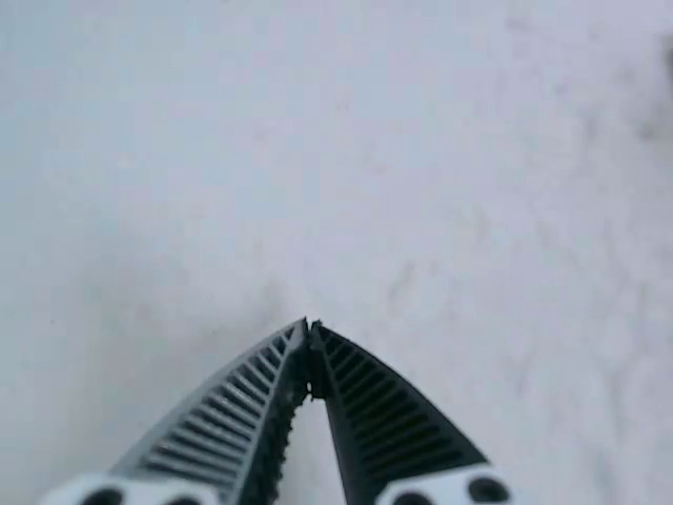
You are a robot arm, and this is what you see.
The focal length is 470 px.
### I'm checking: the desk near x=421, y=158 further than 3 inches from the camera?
yes

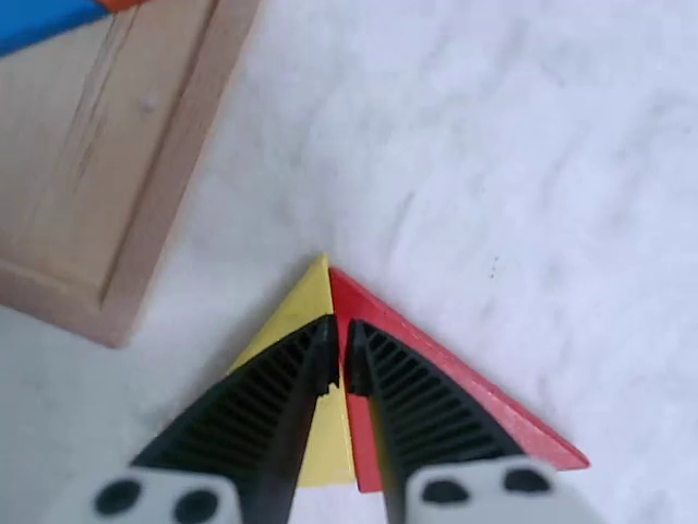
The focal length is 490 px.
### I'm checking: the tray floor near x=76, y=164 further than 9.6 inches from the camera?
no

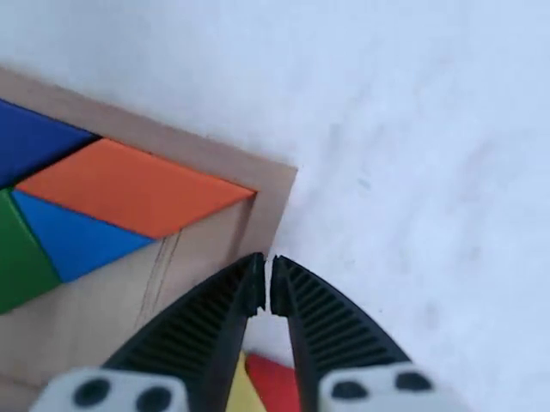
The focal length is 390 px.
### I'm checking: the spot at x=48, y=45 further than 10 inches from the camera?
no

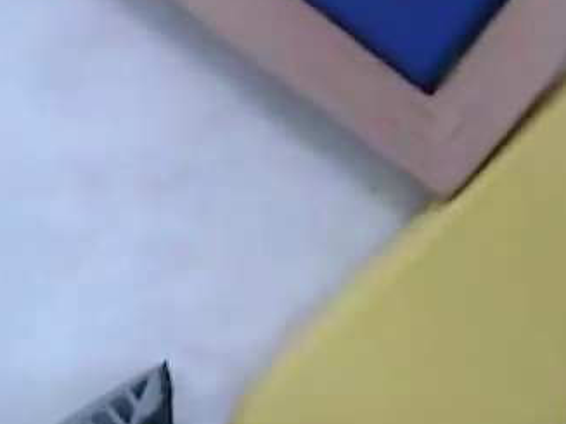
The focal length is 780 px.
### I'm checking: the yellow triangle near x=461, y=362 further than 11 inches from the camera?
no

